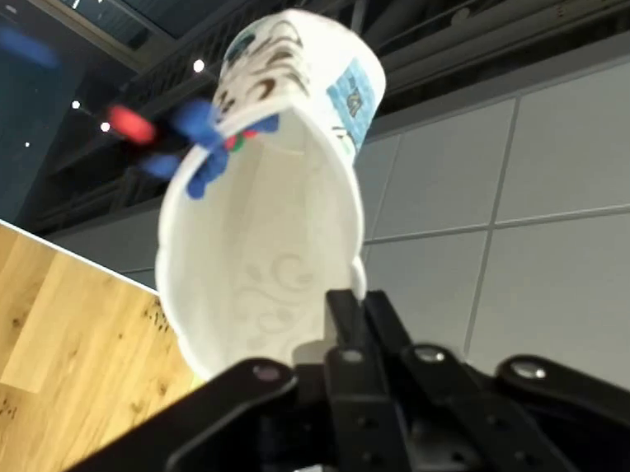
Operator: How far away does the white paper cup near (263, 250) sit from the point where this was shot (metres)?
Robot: 0.19 m.
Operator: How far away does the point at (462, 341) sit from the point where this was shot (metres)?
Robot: 1.82 m.
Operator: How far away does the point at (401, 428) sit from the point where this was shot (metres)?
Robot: 0.10 m.
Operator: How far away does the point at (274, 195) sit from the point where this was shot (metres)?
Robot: 0.19 m.
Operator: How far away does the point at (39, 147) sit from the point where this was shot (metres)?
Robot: 4.97 m.
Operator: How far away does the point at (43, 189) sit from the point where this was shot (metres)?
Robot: 4.97 m.
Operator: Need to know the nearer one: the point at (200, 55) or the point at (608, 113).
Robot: The point at (608, 113).
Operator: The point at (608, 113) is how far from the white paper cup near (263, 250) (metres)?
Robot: 1.89 m.
